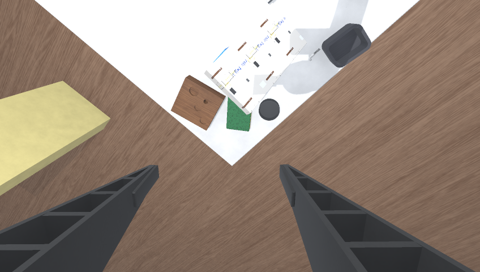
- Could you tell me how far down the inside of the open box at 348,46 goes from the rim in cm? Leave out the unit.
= 4.9
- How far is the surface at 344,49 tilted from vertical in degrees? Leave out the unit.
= 90
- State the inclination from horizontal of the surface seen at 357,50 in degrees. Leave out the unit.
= 88
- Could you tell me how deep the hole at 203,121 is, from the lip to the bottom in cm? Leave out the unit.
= 0.6
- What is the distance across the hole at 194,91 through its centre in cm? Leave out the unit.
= 2.6
